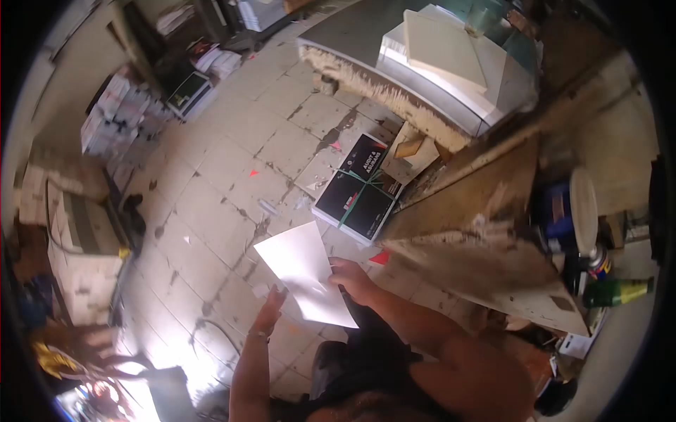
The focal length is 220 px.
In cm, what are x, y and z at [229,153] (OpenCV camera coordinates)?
(-58.9, -33.5, 112.4)

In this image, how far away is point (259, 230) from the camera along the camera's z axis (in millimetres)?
1090

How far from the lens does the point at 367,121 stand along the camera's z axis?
1.173m

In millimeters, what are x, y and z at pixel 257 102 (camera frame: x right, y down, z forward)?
(-452, -662, 1157)

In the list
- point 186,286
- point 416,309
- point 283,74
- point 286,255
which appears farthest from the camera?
point 283,74

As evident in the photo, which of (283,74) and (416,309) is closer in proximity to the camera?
(416,309)

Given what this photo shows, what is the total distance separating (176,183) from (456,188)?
4.612 feet

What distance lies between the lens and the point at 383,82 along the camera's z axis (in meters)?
0.363

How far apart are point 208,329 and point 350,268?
40.77 inches

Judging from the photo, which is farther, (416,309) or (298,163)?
(298,163)

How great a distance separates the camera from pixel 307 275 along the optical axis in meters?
0.522

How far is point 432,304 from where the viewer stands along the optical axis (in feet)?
3.300

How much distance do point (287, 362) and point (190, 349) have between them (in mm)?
620

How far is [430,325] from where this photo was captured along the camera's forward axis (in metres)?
0.372

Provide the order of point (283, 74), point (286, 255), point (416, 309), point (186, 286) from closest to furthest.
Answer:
point (416, 309), point (286, 255), point (186, 286), point (283, 74)

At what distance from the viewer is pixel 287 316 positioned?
0.979 metres

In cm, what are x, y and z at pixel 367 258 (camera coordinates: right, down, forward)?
(17.6, 23.6, 107.1)

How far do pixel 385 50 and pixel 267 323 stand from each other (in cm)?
68.3

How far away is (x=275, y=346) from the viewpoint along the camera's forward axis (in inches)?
36.69

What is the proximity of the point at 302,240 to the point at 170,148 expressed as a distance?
1.217 metres

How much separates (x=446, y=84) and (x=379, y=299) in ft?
1.510

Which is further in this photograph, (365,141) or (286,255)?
(365,141)

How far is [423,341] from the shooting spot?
1.192 feet
